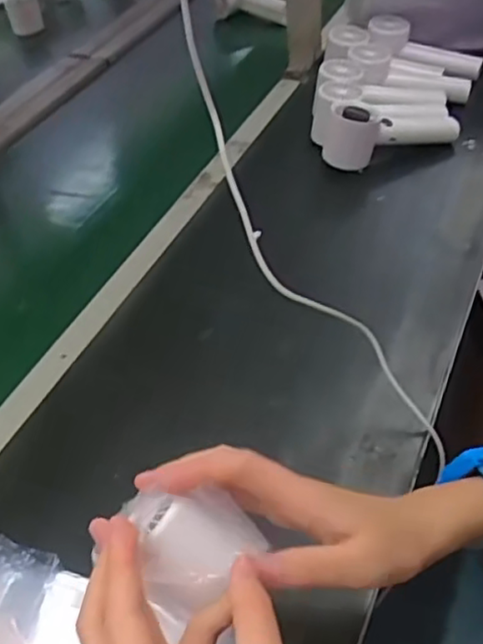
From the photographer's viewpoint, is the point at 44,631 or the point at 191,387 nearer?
the point at 44,631

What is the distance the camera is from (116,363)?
586 millimetres

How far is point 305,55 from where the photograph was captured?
42.72 inches

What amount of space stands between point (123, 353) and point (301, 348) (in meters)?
0.160

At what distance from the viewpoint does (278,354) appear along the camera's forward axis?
59.4cm

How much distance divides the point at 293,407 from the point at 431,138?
1.373 ft

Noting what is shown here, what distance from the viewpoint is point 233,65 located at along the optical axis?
1113 millimetres

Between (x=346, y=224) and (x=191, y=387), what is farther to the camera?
(x=346, y=224)

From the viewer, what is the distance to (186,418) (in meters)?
0.548

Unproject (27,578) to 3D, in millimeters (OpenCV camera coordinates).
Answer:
(-146, 175, 425)

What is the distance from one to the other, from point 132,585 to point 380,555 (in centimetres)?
12.6

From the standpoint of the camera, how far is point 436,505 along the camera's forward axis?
0.354 m

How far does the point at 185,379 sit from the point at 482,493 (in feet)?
0.951

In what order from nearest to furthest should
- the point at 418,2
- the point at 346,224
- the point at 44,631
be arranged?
the point at 44,631
the point at 346,224
the point at 418,2

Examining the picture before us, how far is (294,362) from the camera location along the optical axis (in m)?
0.578

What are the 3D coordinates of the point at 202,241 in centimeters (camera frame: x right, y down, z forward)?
(-4.0, -7.7, 70.1)

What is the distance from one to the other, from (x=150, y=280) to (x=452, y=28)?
1.825 feet

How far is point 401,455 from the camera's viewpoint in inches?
19.25

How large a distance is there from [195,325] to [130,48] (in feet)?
2.005

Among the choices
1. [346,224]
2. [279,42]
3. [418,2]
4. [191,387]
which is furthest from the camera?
[279,42]

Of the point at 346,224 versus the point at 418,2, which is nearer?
the point at 346,224

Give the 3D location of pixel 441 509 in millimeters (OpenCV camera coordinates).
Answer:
(109, 103, 350)

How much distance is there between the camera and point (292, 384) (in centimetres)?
56.1
